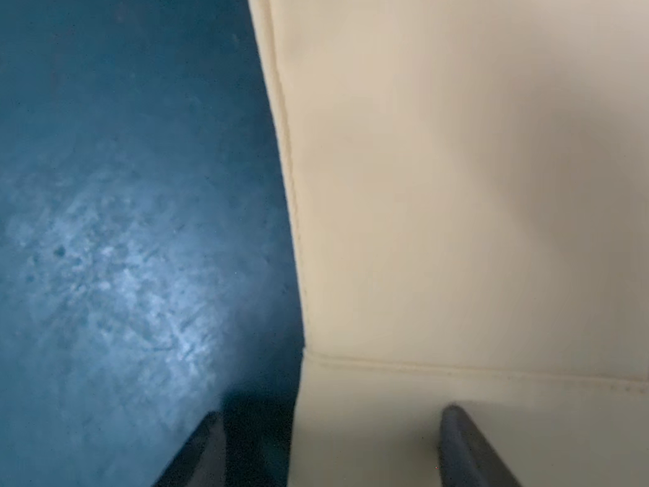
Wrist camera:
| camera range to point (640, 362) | 0.10m |
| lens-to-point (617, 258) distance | 0.10m |
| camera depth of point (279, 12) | 0.09m |
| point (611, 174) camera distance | 0.10m |
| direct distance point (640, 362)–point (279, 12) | 0.12m |
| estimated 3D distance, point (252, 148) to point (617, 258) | 0.09m |
